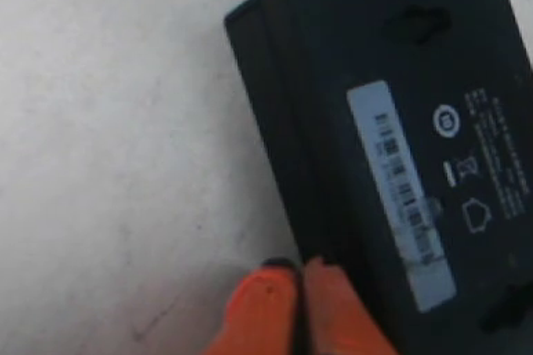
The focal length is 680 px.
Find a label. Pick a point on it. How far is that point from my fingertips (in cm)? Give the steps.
Where the fingertips would meet: pixel (305, 309), depth ~ 12.0 cm
Label: pixel (419, 245), depth ~ 11.1 cm
Forward = object depth - fingertip depth = 11.1 - 12.0 = -0.9 cm
Right of the fingertips ~ 1.8 cm
Down from the fingertips ~ -1.3 cm
Total distance = sqrt(forward**2 + right**2 + down**2) = sqrt((-0.9)**2 + 1.8**2 + (-1.3)**2) = 2.4 cm
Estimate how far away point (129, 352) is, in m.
0.111
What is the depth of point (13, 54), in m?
0.108
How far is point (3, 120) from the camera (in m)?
0.106
